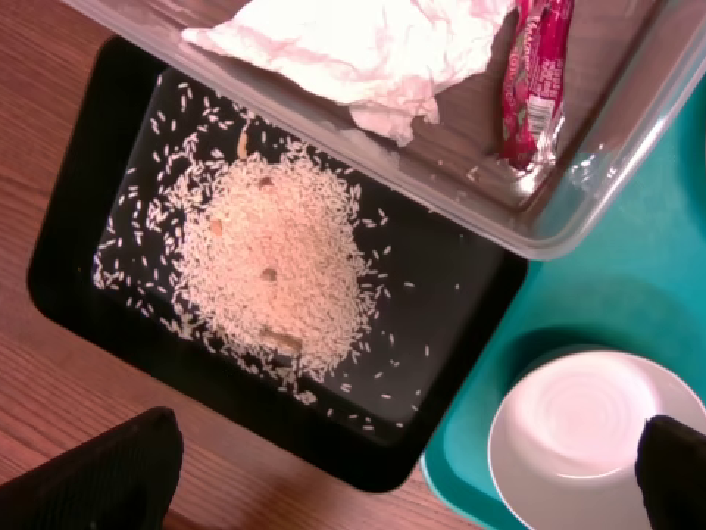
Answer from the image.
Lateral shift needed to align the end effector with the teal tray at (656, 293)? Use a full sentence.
The side offset from the fingertips to the teal tray at (656, 293) works out to 14.9 cm right.

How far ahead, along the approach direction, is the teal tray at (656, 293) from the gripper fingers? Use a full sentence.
Moving straight along its axis, the tool tip reaches the level of the teal tray at (656, 293) after 18.2 cm.

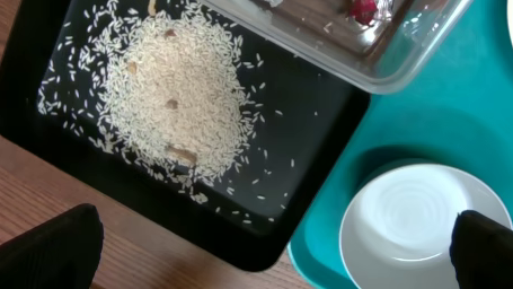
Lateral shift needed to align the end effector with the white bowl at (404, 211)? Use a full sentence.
The side offset from the fingertips to the white bowl at (404, 211) works out to 10.3 cm right.

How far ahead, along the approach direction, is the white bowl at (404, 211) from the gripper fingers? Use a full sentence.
Moving straight along its axis, the tool tip reaches the level of the white bowl at (404, 211) after 15.9 cm.

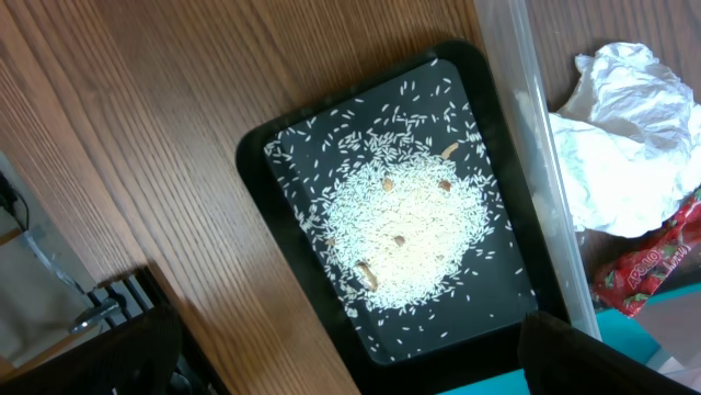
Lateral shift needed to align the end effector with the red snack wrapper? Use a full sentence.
The side offset from the fingertips to the red snack wrapper works out to 21.9 cm right.

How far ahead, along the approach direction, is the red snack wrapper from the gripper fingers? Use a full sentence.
Moving straight along its axis, the tool tip reaches the level of the red snack wrapper after 15.2 cm.

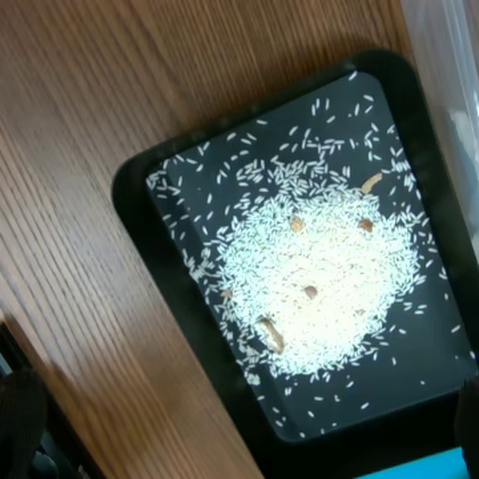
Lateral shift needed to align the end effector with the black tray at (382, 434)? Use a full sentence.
The side offset from the fingertips to the black tray at (382, 434) works out to 10.1 cm right.

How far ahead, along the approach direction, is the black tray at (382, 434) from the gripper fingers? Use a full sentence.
Moving straight along its axis, the tool tip reaches the level of the black tray at (382, 434) after 16.4 cm.

